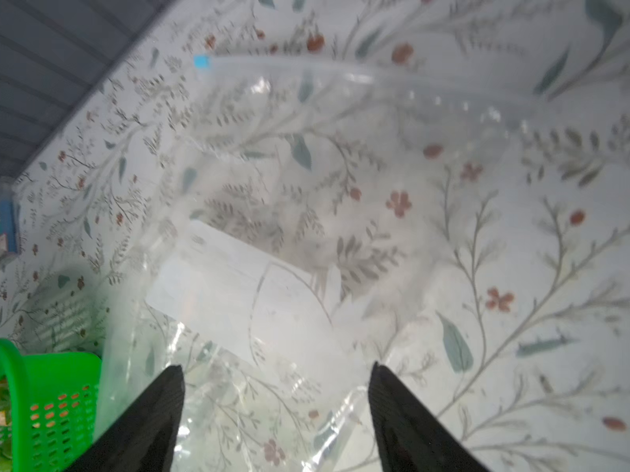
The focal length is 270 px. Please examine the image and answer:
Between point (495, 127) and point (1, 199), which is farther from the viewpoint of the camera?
point (1, 199)

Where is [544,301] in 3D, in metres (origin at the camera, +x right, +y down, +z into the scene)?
(0.127, 0.034, 0.171)

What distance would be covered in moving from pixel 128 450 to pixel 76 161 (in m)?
0.44

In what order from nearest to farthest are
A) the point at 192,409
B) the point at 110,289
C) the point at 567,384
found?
the point at 567,384 < the point at 192,409 < the point at 110,289

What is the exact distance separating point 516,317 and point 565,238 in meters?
0.05

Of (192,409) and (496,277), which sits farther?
(192,409)

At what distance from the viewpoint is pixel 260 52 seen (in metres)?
0.25

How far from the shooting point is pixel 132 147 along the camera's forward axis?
0.30 meters

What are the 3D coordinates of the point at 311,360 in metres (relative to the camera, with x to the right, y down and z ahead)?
(-0.005, 0.091, 0.210)

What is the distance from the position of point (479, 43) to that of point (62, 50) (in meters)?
0.48

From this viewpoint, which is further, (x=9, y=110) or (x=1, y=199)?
(x=1, y=199)

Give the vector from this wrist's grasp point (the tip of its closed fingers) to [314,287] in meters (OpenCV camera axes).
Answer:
(0.013, -0.010, 0.120)

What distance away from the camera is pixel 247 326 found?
230 millimetres

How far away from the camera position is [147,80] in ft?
0.98

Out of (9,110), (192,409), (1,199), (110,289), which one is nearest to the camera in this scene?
(192,409)

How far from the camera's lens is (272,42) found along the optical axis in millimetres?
244

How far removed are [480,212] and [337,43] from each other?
0.541ft

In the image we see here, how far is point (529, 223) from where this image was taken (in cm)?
17.6

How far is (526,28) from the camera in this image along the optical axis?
0.18 meters

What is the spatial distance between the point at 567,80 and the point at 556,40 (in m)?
0.02

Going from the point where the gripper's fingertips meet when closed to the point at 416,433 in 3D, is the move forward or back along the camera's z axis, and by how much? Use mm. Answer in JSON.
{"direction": "back", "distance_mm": 25}

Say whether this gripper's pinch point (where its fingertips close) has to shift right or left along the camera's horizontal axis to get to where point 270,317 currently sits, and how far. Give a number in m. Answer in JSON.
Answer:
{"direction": "left", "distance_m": 0.025}

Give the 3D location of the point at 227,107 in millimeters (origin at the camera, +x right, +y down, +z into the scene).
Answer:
(-90, -121, 256)

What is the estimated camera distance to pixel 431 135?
195mm

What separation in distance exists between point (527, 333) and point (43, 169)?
61.2cm

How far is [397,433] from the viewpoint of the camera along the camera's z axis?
0.08 m

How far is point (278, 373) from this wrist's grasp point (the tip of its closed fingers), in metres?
0.14
